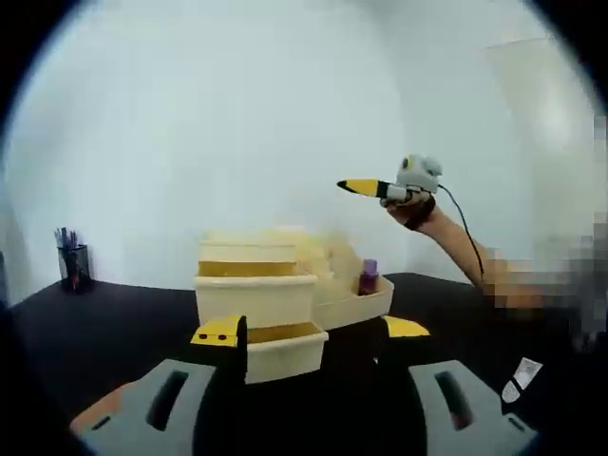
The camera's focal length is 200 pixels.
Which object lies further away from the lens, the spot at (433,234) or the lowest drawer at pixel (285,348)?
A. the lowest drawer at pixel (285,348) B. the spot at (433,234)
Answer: B. the spot at (433,234)
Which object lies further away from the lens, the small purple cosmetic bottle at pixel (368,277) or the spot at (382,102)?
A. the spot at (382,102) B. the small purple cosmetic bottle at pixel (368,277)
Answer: A. the spot at (382,102)
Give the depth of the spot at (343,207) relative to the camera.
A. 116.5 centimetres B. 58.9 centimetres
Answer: B. 58.9 centimetres
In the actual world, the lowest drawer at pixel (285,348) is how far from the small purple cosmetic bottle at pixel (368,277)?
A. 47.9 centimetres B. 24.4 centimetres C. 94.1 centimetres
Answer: B. 24.4 centimetres
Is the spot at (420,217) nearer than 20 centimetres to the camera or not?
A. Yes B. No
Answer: B. No
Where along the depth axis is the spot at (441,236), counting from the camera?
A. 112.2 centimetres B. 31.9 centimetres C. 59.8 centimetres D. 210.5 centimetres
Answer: B. 31.9 centimetres
